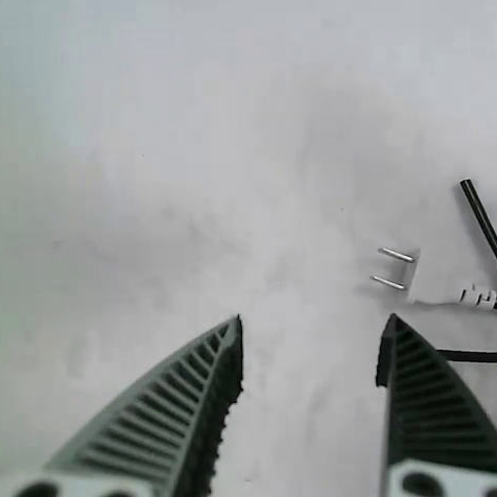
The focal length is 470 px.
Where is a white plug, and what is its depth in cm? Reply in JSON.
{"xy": [428, 283], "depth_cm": 20.2}
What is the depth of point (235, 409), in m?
0.212
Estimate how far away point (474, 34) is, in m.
0.222
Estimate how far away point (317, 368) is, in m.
0.212
